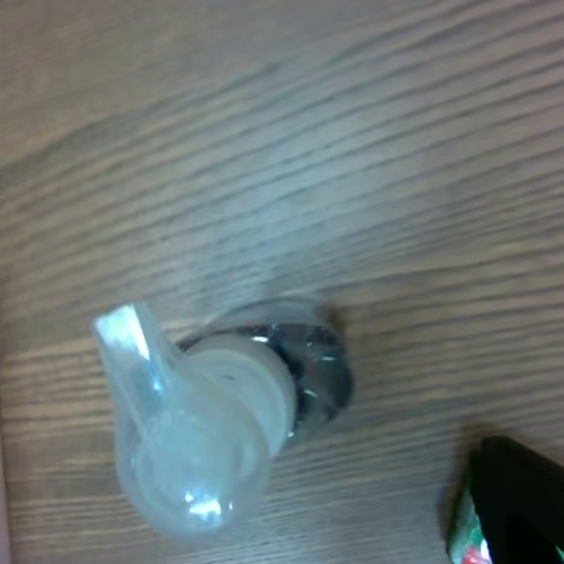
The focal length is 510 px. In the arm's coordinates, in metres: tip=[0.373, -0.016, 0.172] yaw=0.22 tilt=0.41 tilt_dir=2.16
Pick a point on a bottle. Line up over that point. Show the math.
Bottle: pixel (223, 397)
Spot straight below the gripper: (238, 428)
Offset right in the image ≈ -0.005 m
Offset up in the image ≈ 0.005 m
Image right, in the arm's axes = (cos(yaw), sin(yaw)) = (cos(0.22), sin(0.22)) = (0.976, 0.218)
Image up, in the arm's axes = (-sin(yaw), cos(yaw)) = (-0.218, 0.976)
Move = offset right × image right + offset up × image up = -0.005 × (0.976, 0.218) + 0.005 × (-0.218, 0.976) = (-0.006, 0.004) m
Goal = tip + move = (0.373, -0.016) + (-0.006, 0.004) = (0.367, -0.012) m
Distance to move = √((-0.006)² + 0.004²) = 0.007 m
Lined up to begin with (within 0.02 m)? 0.007 < 0.02, so yes
